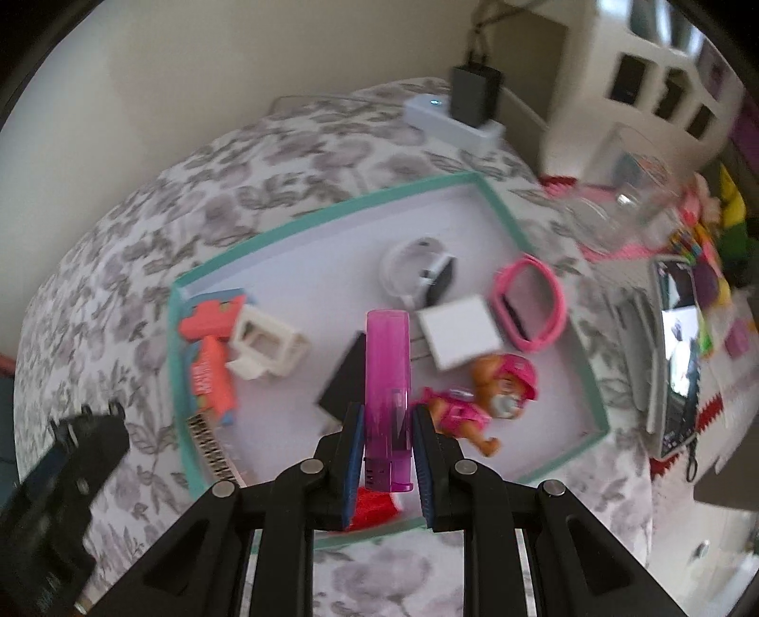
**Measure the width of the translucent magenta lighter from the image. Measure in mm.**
18

